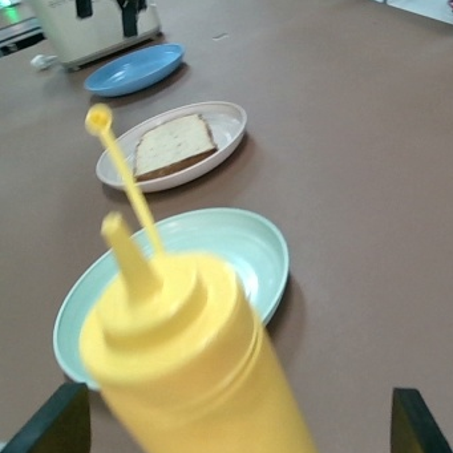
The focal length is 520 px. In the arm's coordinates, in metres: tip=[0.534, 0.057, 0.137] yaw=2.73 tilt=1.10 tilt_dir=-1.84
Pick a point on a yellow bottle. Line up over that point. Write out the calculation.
Yellow bottle: pixel (203, 411)
Spot straight below the gripper: (245, 399)
Error right in the picture ≈ -0.012 m
Error up in the picture ≈ -0.005 m
Picture right, in the arm's axes = (cos(yaw), sin(yaw)) = (cos(2.73), sin(2.73)) = (-0.916, 0.400)
Picture up, in the arm's axes = (-sin(yaw), cos(yaw)) = (-0.400, -0.916)
Move = error right · picture right + error up · picture up = -0.012 · (-0.916, 0.400) + (-0.005) · (-0.400, -0.916) = (0.013, 0.000) m
Target = tip + move = (0.534, 0.057) + (0.013, 0.000) = (0.547, 0.057) m
Length of the move = √(0.013² + 0.000²) = 0.013 m
Lined up before the move (within 0.02 m)? 0.013 < 0.02, so yes
